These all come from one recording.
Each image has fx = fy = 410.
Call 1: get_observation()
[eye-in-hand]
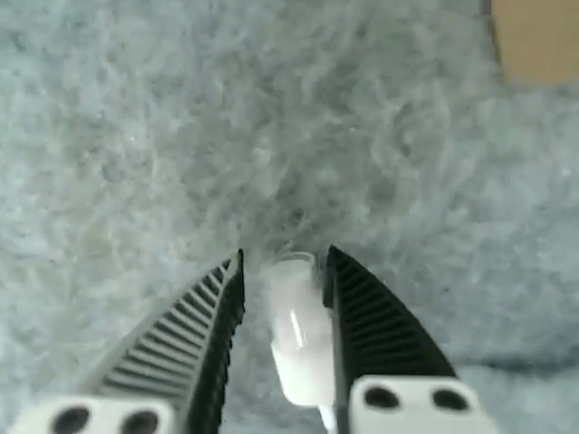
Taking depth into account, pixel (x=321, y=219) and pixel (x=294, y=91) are 3.9 cm apart.
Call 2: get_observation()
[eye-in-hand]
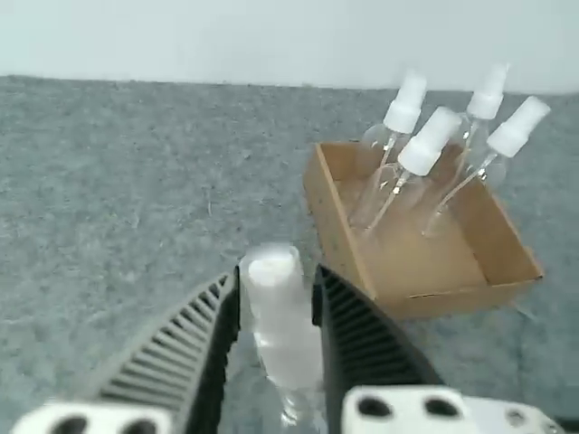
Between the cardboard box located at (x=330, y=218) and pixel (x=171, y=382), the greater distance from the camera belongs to the cardboard box located at (x=330, y=218).
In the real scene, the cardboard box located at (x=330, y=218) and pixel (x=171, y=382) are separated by 26.6 cm, point to point.
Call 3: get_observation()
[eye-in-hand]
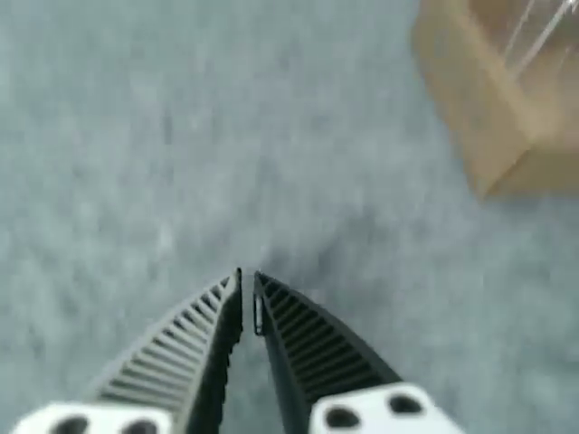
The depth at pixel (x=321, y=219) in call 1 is 12.9 cm.
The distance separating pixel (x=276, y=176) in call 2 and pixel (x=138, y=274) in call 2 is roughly 16.0 cm.
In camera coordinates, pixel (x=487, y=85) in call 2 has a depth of 35.9 cm.
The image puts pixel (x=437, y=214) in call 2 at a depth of 40.7 cm.
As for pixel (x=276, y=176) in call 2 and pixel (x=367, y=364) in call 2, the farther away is pixel (x=276, y=176) in call 2.
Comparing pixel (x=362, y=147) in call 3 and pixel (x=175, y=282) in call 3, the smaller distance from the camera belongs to pixel (x=175, y=282) in call 3.
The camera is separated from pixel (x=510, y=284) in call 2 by 31.7 cm.
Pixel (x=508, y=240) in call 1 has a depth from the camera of 13.1 cm.
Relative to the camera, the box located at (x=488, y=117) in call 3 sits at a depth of 20.9 cm.
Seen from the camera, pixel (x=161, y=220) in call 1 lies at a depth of 12.8 cm.
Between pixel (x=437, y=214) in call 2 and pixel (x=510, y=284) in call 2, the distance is 10.8 cm.
